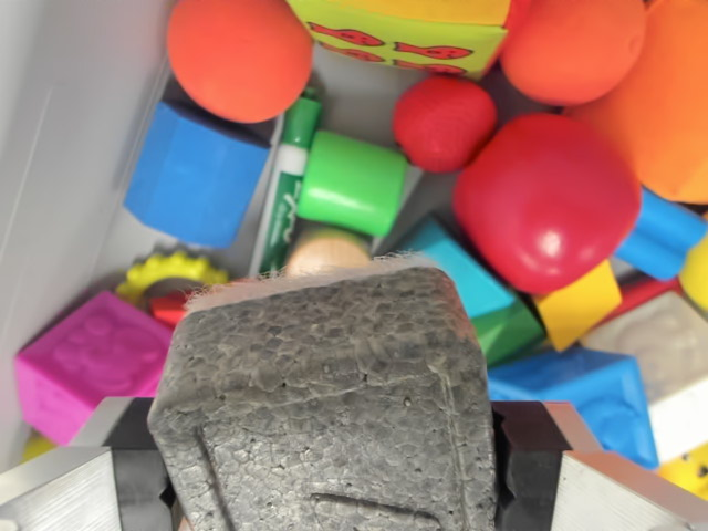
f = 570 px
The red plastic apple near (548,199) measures 0.068 m across.
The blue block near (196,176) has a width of 0.048 m.
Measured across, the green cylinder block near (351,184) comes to 0.043 m.
